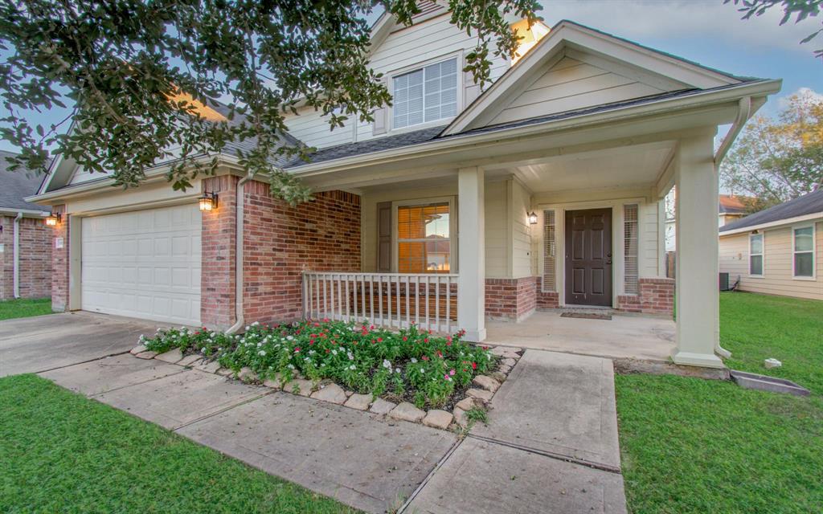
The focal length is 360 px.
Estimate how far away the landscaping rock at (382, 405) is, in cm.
298.8
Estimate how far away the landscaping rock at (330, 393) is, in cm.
325.8
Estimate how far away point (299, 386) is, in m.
3.432
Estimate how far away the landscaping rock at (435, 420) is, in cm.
275.4
